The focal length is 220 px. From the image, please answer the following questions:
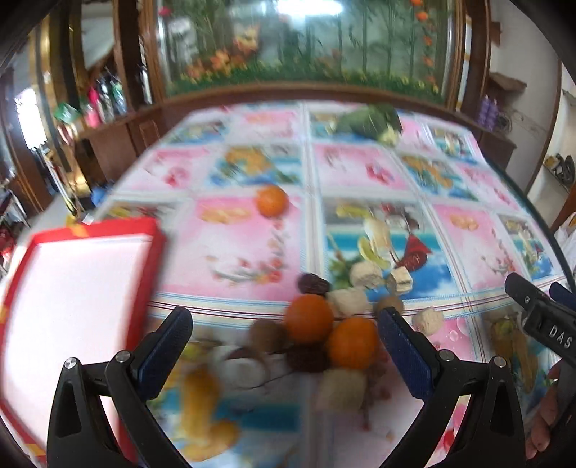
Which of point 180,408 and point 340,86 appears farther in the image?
point 340,86

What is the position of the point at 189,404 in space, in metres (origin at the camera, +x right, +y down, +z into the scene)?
(-0.063, 0.106, 0.108)

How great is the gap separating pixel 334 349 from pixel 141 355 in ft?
0.325

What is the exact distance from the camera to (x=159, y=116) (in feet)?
3.416

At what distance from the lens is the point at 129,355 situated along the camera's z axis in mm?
61

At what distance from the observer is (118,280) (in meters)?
0.162

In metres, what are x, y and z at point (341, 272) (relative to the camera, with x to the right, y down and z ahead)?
(0.045, 0.023, 0.177)

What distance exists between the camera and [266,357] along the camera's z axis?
0.134 metres

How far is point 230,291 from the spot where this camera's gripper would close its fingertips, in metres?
0.057

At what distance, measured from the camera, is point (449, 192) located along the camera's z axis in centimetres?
25.7

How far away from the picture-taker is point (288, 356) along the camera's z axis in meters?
0.129

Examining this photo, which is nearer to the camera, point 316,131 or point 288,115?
point 316,131

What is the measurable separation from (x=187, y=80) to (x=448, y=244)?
146.0cm

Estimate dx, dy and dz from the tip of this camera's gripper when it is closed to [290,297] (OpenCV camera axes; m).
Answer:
(0.004, 0.005, 0.034)

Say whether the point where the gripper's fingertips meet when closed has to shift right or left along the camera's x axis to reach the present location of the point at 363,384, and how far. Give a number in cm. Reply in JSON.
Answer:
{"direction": "right", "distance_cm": 4.6}

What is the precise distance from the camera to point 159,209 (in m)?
0.241

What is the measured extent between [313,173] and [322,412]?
0.259m

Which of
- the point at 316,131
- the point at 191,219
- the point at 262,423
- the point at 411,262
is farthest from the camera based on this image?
the point at 316,131

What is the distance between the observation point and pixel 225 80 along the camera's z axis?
0.966m

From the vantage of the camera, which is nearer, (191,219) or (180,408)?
(180,408)

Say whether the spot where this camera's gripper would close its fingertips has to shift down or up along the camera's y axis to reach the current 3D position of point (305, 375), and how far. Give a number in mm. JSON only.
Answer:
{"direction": "down", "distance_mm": 50}

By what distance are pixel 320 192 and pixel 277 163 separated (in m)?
0.089

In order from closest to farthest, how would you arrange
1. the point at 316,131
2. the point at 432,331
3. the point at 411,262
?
the point at 432,331
the point at 411,262
the point at 316,131

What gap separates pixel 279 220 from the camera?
220mm

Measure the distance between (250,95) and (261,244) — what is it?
3.723 ft

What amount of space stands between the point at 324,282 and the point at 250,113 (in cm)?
44.3

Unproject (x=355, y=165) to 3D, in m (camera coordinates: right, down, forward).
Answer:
(0.100, -0.112, 0.294)
